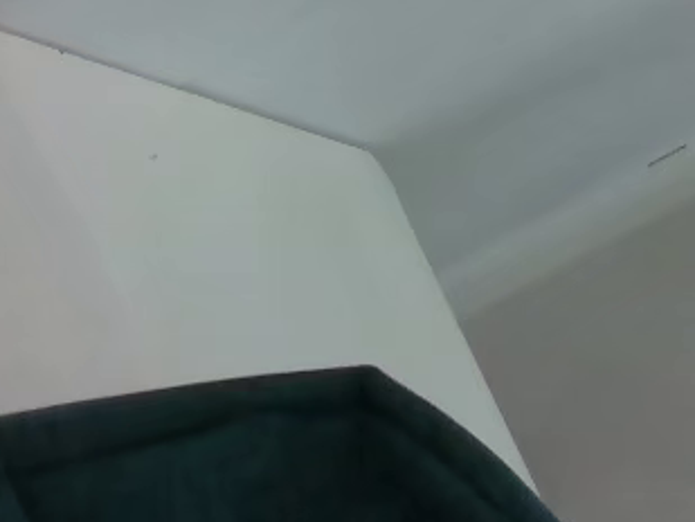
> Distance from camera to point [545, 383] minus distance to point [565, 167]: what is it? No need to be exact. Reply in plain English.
Point [545, 383] is farther by 412 millimetres.
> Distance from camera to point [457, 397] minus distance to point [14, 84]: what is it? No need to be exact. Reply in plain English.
Point [457, 397] is farther by 271 millimetres.
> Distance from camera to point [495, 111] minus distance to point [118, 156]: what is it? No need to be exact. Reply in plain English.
Point [495, 111] is farther by 326 millimetres.
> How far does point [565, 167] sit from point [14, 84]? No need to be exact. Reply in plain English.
My estimate is 660 millimetres.
